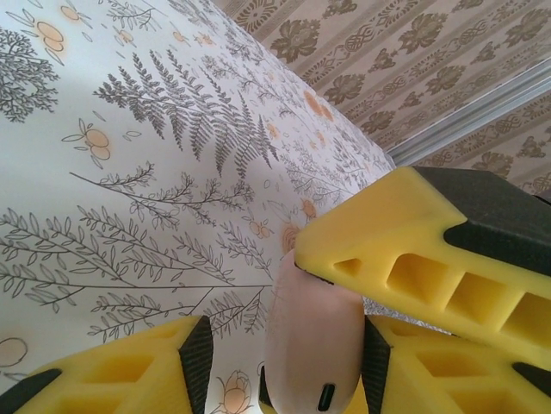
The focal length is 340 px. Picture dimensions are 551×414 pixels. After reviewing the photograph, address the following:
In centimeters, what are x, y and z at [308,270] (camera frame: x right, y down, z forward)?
(0.7, 1.5, 8.2)

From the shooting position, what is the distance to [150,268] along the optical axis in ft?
0.481

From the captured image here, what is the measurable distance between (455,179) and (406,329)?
4.1cm

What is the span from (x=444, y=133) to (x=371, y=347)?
0.748 metres

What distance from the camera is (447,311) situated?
71 mm

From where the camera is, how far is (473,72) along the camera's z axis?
600 mm

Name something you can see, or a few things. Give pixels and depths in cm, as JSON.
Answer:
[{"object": "case", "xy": [314, 345], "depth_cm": 7.9}]

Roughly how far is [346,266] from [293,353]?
0.024m

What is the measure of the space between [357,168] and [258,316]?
0.335m

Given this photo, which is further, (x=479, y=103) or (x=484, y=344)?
(x=479, y=103)

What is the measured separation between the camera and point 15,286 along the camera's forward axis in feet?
0.347

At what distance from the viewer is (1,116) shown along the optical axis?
0.414 ft

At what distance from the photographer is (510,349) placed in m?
0.066

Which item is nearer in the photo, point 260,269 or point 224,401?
point 224,401

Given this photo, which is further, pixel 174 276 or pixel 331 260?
pixel 174 276

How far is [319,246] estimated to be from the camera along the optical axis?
0.081 m

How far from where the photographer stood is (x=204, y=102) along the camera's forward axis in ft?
0.796

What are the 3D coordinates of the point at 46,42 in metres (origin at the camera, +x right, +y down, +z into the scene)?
(-0.110, -0.078, 0.158)
